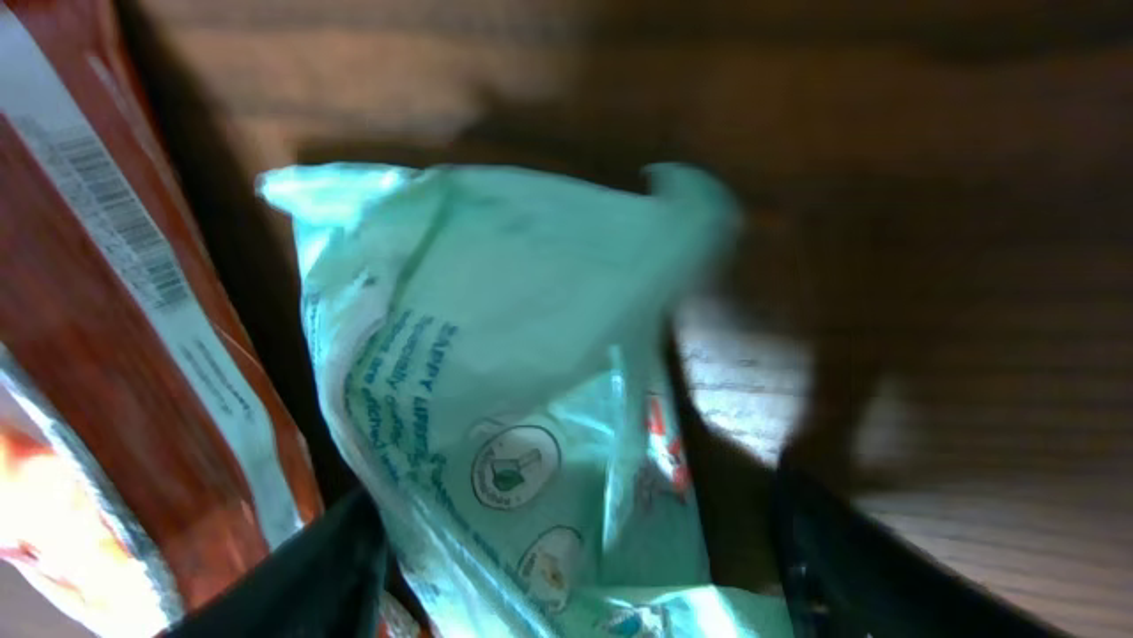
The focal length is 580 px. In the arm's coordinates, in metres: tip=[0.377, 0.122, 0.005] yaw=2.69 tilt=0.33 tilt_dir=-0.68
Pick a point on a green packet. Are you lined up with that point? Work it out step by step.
Green packet: at (498, 275)
Going straight down, the gripper lands at: (560, 527)
Gap right in the picture ≈ -0.007 m
Gap up in the picture ≈ 0.043 m
Picture right, in the arm's axes = (cos(yaw), sin(yaw)) = (cos(2.69), sin(2.69)) = (-0.900, 0.436)
Picture up, in the arm's axes = (-sin(yaw), cos(yaw)) = (-0.436, -0.900)
Move = gap right × picture right + gap up × picture up = -0.007 × (-0.900, 0.436) + 0.043 × (-0.436, -0.900) = (-0.012, -0.042) m
New position = tip + move = (0.377, 0.122) + (-0.012, -0.042) = (0.365, 0.080) m
Length of the move = √((-0.012)² + (-0.042)²) = 0.044 m
Lined up (within 0.02 m)? 0.044 ≥ 0.02, so no
